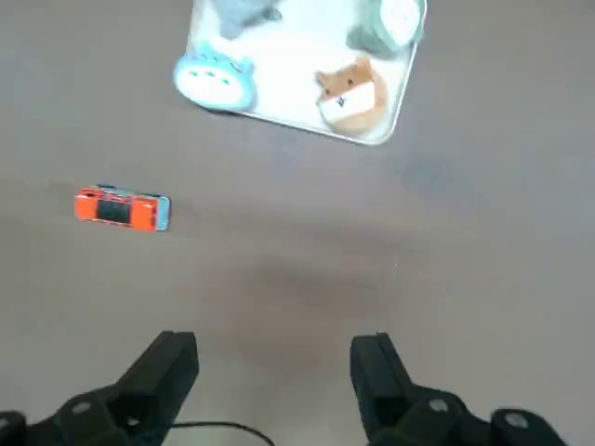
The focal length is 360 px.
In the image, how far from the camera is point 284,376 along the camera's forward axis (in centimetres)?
58.9

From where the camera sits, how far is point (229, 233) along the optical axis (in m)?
0.549

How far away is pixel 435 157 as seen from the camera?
52.1 cm

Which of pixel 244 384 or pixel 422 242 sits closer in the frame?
pixel 422 242

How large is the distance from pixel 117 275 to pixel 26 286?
0.153 m

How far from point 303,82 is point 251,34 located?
0.097 m

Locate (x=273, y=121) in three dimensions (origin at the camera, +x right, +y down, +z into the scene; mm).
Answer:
(-38, -152, 516)

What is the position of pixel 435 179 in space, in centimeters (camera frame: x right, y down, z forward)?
(19.8, -6.9, 52.7)

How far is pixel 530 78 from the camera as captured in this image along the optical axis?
0.498 metres

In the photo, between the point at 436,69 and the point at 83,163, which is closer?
the point at 436,69

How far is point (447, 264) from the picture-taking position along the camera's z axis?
0.548 m

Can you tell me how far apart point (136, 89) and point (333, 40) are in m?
0.290

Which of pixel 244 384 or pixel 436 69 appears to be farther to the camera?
pixel 244 384

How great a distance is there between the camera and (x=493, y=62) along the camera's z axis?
496 millimetres

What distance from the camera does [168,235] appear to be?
552mm

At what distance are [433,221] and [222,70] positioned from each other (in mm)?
364

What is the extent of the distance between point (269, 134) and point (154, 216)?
0.655 ft

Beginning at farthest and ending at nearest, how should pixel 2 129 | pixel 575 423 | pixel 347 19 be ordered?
pixel 575 423 → pixel 2 129 → pixel 347 19

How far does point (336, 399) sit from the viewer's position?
59.4cm

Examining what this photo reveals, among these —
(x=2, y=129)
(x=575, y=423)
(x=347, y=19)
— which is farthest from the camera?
(x=575, y=423)

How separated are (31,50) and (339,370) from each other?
0.665 metres

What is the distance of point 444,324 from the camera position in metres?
0.566

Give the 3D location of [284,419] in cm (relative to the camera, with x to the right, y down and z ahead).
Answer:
(-2.8, 32.6, 60.3)
